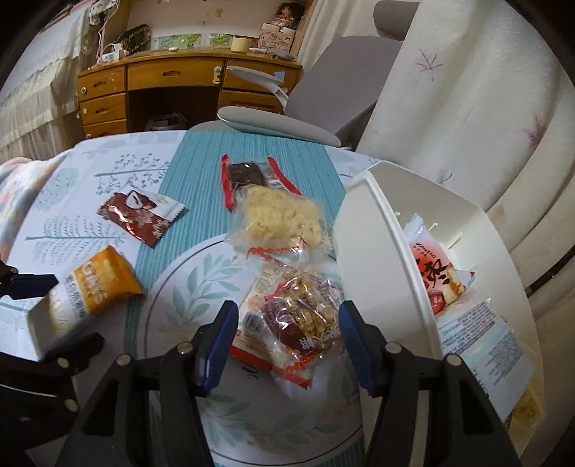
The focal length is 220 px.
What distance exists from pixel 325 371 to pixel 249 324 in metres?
0.068

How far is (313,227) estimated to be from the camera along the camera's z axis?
0.193 meters

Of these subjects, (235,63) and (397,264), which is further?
(235,63)

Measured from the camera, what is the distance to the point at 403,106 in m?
0.317

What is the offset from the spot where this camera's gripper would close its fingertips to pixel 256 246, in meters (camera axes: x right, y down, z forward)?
(-0.028, -0.037, 0.048)

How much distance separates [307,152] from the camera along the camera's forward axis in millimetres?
320

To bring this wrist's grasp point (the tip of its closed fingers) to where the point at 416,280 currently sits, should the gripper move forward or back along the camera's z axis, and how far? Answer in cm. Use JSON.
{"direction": "back", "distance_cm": 2.9}

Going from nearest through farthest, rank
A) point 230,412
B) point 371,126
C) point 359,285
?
1. point 230,412
2. point 359,285
3. point 371,126

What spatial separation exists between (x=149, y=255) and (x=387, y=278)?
7.11 inches

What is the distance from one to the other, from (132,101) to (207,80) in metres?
0.446

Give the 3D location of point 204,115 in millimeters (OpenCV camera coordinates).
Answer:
(-557, -870, 1181)

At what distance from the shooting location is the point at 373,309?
0.135 m

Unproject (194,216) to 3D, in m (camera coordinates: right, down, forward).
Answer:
(-0.089, -0.029, 0.193)

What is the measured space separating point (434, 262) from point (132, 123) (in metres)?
1.355

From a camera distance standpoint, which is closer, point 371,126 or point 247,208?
point 247,208

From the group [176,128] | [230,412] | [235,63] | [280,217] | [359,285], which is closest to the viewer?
[230,412]

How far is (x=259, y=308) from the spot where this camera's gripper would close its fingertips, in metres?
0.025

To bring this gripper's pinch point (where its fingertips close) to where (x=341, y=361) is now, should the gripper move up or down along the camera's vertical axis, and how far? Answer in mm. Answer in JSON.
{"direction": "down", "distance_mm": 52}

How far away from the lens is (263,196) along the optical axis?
19.1cm

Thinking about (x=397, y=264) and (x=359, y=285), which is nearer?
(x=397, y=264)

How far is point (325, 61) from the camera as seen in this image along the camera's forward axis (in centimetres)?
54.8

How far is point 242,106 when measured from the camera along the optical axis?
2.871ft

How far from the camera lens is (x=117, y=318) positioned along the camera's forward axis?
12.0 cm

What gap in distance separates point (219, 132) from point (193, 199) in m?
0.162

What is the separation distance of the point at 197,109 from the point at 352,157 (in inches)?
51.17

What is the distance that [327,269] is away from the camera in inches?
7.79

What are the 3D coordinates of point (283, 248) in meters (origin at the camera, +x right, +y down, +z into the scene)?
(-0.004, 0.000, 0.179)
